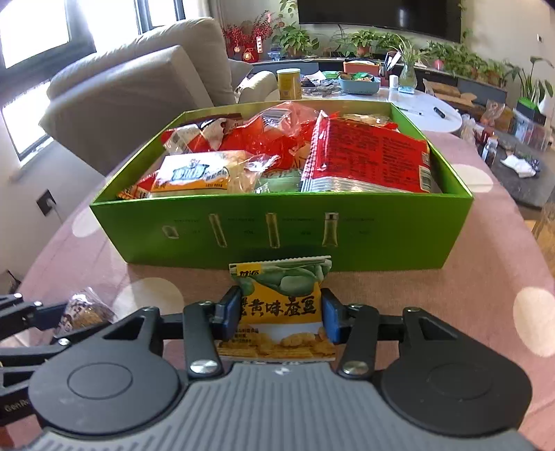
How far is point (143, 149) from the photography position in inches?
8.95

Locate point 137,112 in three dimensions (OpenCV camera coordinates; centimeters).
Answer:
(-33.0, -27.7, 49.0)

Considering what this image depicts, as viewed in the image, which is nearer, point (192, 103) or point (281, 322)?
point (281, 322)

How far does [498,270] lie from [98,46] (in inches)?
71.21

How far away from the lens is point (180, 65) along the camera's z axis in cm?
40.6

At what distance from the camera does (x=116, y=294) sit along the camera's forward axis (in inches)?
7.29

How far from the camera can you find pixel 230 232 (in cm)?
16.6

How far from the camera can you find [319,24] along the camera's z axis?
5.778ft

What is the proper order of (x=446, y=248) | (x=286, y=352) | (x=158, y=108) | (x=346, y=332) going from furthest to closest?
(x=158, y=108)
(x=446, y=248)
(x=286, y=352)
(x=346, y=332)

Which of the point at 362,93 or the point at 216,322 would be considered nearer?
the point at 216,322

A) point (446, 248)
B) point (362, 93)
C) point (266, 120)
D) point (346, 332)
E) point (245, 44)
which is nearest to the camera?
point (346, 332)

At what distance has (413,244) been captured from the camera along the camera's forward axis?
0.156 metres

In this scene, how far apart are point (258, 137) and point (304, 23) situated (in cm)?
238.5

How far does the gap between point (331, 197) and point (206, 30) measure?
558 mm

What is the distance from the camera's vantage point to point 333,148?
163 mm

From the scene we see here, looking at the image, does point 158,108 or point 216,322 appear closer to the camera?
point 216,322

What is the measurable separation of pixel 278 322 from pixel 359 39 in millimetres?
2410

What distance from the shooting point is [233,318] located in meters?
0.111

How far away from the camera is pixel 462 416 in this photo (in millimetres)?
32

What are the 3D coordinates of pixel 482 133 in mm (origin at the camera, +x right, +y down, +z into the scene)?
(759, -367, 689)

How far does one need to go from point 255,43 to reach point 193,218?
94.20 inches

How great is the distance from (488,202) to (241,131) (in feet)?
0.899

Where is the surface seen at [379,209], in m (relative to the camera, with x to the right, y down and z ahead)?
(0.057, -0.013, 0.141)
